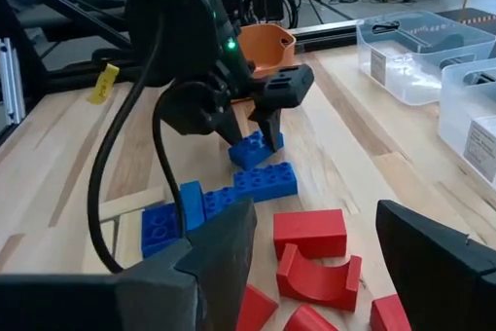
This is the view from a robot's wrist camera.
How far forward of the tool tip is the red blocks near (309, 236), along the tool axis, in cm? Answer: The red blocks near (309, 236) is 12.4 centimetres ahead.
